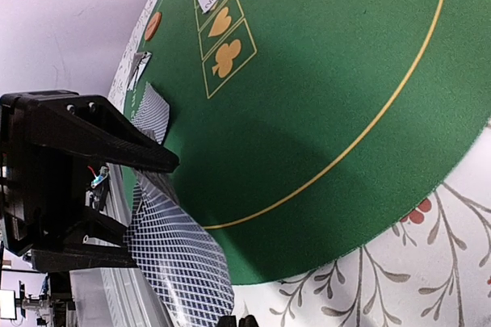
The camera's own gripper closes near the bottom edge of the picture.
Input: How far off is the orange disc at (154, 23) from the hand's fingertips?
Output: 40.9 cm
